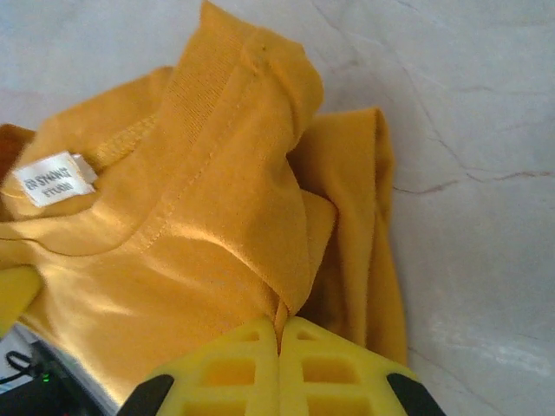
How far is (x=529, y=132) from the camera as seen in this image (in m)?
0.094

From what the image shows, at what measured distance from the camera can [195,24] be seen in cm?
17.8

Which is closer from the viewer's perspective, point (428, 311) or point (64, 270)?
point (428, 311)

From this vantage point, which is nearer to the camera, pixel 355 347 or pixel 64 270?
pixel 355 347

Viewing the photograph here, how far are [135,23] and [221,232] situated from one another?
19.1cm

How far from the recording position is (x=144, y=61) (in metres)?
0.214

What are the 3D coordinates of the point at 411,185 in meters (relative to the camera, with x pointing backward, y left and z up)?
(-0.117, -0.048, 0.008)

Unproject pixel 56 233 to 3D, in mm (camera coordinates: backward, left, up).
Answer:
(-147, 94, -11)

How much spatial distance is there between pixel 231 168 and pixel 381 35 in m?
0.074

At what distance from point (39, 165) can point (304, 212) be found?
4.06 inches

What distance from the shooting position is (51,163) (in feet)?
0.408

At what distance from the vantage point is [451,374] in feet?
0.381

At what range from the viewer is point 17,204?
6.20 inches

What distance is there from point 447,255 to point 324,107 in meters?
0.071

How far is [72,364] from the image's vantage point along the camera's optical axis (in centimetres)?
39.1

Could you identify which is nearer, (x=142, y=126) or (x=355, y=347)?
(x=355, y=347)

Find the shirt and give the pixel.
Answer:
(199,224)

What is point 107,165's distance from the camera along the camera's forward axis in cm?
12.3
